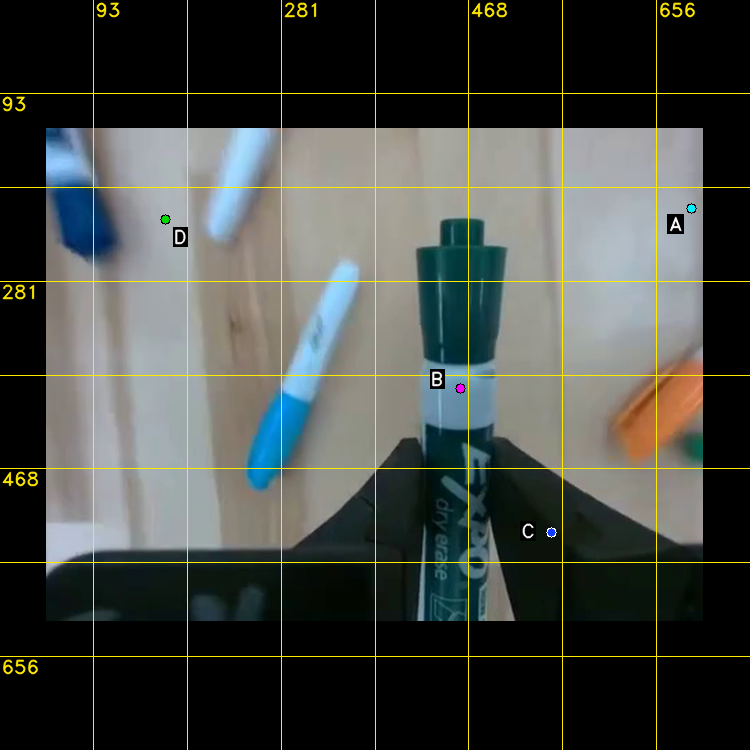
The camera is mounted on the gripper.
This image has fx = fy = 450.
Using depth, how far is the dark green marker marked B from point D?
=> about 15.1cm
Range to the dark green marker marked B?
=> about 8.8cm
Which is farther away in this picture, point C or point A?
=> point A
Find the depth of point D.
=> about 18.2cm
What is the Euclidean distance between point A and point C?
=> about 12.8cm
